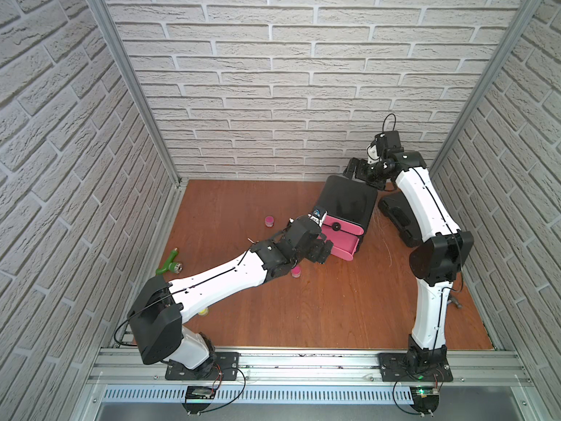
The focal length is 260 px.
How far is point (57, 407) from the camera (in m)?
0.638
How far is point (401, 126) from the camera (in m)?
1.052
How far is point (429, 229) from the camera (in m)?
0.564
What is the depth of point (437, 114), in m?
1.010
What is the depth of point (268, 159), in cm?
117.0
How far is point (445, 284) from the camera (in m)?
0.593
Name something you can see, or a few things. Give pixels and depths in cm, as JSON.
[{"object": "green flashlight", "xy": [170, 265], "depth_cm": 92.4}]
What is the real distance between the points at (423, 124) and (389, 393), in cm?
93.5
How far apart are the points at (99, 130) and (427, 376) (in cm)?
112.7
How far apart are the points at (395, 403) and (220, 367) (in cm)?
48.7
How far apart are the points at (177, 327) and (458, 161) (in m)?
1.131
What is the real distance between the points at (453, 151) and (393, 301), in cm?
66.9
